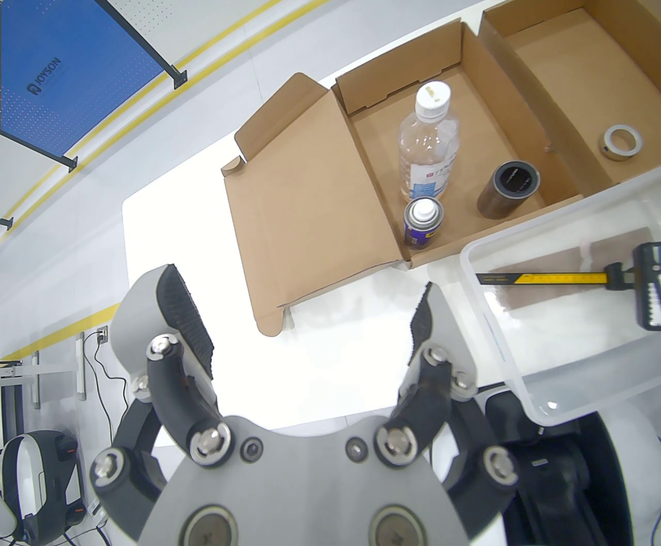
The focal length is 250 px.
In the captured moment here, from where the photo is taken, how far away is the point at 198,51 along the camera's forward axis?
188.5 cm

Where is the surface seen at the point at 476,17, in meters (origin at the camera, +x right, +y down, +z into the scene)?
(0.290, -0.457, 0.390)

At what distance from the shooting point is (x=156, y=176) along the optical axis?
1.785 metres

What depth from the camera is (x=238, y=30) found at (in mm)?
1789

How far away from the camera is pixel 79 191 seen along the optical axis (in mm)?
2138

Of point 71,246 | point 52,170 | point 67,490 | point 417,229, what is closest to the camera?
point 417,229

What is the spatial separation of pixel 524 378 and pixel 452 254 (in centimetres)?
18.9

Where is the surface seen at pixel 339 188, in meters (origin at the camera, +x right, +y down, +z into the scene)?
(0.040, -0.133, 0.374)

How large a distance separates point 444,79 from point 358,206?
27.8cm

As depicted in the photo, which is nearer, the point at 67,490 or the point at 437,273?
the point at 437,273

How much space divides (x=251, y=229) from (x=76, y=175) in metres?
2.924

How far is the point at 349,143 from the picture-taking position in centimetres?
36.8

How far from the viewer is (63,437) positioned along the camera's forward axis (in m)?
1.581

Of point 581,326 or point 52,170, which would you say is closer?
point 581,326

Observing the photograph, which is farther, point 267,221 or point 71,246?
point 71,246

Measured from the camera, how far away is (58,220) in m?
2.188

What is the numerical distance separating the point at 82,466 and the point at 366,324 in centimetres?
254.3

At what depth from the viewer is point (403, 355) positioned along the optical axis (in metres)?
0.363

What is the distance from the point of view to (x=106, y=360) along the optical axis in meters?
1.664

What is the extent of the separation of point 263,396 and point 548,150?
54.6 centimetres

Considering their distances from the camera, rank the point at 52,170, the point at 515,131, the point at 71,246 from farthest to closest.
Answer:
the point at 52,170 → the point at 71,246 → the point at 515,131

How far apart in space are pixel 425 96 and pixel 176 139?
82.97 inches

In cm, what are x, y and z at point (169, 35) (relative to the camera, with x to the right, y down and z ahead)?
(-103.7, -174.1, 163.9)
